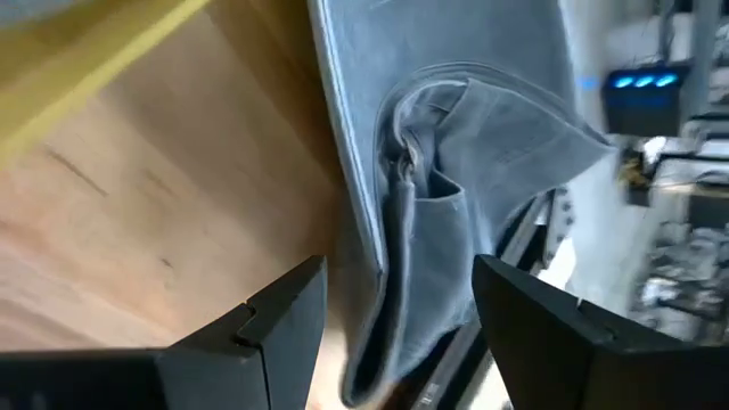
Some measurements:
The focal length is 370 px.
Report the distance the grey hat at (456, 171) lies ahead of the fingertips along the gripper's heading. 10.0cm.
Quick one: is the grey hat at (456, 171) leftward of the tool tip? No.
